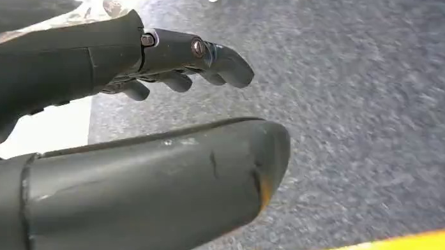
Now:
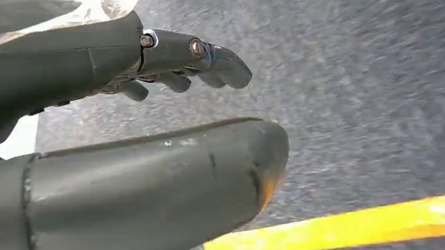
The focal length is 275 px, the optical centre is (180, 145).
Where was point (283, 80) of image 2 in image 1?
[335, 84]
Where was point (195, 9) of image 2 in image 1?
[231, 24]
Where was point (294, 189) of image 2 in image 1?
[359, 204]
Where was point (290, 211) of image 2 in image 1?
[357, 230]
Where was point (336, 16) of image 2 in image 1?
[391, 8]
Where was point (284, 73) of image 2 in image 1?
[335, 77]
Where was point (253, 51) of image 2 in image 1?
[297, 58]
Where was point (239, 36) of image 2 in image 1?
[280, 45]
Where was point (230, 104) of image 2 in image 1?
[276, 116]
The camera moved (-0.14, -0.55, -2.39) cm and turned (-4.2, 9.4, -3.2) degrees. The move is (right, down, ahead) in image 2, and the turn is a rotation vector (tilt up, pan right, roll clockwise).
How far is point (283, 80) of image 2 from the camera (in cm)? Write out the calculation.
In image 1: (335, 84)
Lens distortion: small
Corrected for the turn = (335, 84) rotated by (4.2, -9.4, 3.2) degrees = (286, 75)
Shift in y = 75 - 80 = -5 px, too small to triangulate
Depth: about 67.7 cm
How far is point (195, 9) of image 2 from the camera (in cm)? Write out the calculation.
In image 1: (231, 24)
Lens distortion: small
Corrected for the turn = (231, 24) rotated by (4.2, -9.4, 3.2) degrees = (194, 4)
Shift in y = 4 - 9 = -5 px, too small to triangulate
Depth: about 95.7 cm
